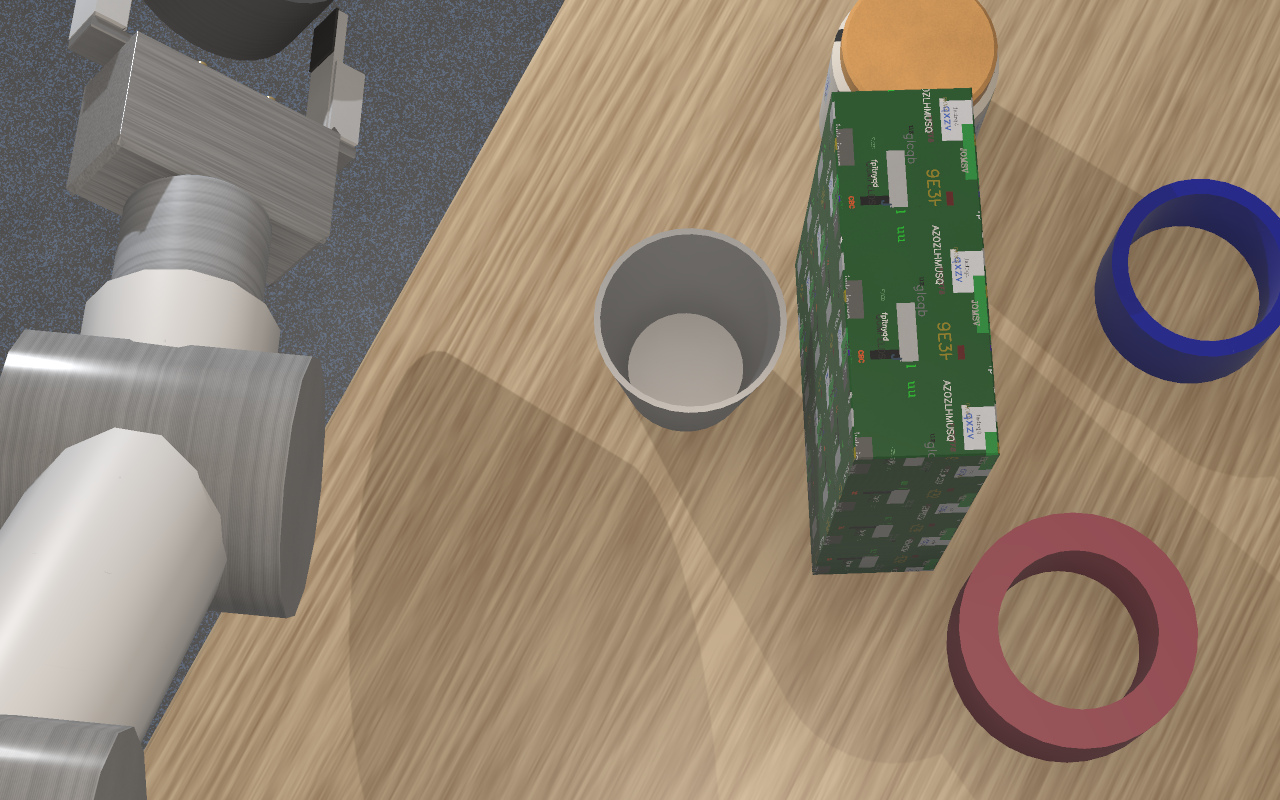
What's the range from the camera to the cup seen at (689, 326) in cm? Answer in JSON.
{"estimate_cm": 132}

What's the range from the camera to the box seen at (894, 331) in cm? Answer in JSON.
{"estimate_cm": 108}

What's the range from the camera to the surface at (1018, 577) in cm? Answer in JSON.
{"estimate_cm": 127}

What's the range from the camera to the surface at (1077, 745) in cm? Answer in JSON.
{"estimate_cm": 122}

